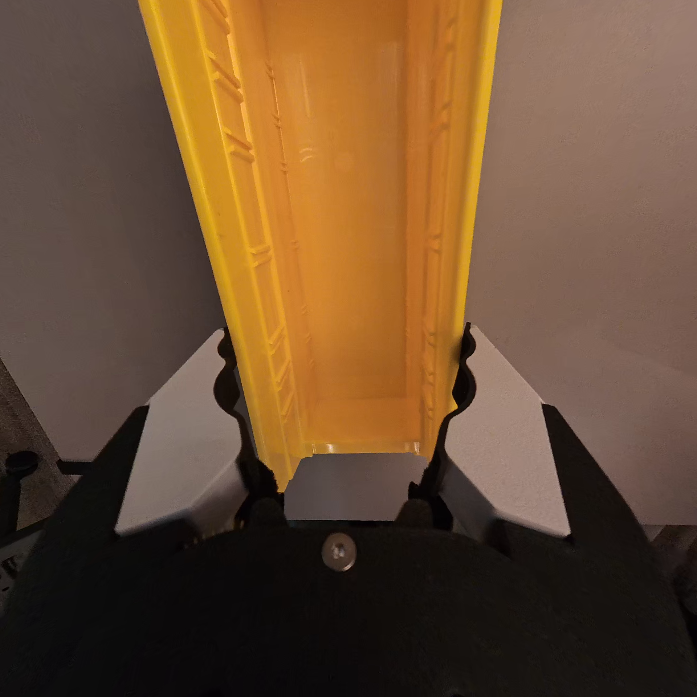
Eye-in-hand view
[request] the depth at point 415,26? Measure in inches. Digits only.
[reply] 5.8
[request] What's farther from the viewpoint: point 439,199 or point 595,287?
[reply] point 595,287
[request] For point 483,324 and point 379,40, which is farther from the camera?
[reply] point 483,324
[request] Quick check: how far is point 22,0 from point 595,287? Measure in inches. Digits only.
[reply] 17.1
[request] Depth estimate for point 657,47, please. Measure in inches. Digits only.
[reply] 7.0
[request] Say the depth of point 22,0. Measure in inches. Digits only.
[reply] 7.0
[request] Between point 415,26 and point 439,199, how far is it? Measure in inches. Digits only.
[reply] 3.9
